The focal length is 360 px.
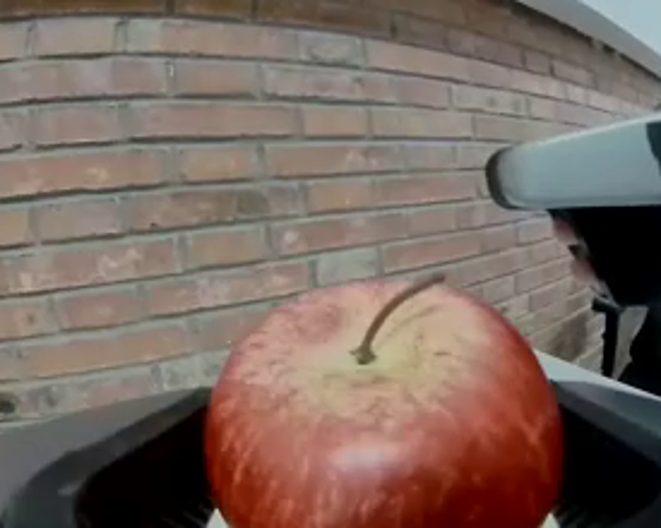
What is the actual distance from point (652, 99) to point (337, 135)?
1409 millimetres

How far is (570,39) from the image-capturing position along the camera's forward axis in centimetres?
72.9

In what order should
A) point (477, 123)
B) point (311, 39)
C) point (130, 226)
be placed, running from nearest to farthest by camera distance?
point (130, 226)
point (311, 39)
point (477, 123)

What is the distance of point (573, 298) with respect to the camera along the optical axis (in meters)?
0.90

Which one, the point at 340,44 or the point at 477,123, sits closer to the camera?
the point at 340,44

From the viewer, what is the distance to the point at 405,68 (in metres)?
0.56

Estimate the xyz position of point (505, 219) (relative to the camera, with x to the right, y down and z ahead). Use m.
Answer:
(0.376, -0.092, 0.716)

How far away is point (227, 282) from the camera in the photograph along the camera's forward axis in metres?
0.51

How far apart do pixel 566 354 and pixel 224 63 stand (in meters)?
1.11

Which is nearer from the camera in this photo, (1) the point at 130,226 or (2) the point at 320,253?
(1) the point at 130,226

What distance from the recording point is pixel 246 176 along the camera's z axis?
0.49 m

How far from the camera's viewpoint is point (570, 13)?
0.60m

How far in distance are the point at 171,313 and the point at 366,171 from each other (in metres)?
0.35

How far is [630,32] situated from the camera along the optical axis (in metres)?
0.66

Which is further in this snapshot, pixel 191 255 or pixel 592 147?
pixel 191 255

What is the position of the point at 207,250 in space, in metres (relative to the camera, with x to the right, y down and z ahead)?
(-0.167, -0.016, 0.491)

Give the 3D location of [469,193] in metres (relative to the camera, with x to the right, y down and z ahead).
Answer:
(0.270, -0.137, 0.659)

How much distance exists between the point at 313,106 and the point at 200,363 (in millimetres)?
406

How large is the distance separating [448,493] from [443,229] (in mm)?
633

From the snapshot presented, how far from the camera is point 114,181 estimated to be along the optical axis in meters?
0.43

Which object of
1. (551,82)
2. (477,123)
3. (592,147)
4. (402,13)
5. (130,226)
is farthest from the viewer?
(551,82)

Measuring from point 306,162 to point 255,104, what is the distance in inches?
4.31

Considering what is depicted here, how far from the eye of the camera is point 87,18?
36.7cm
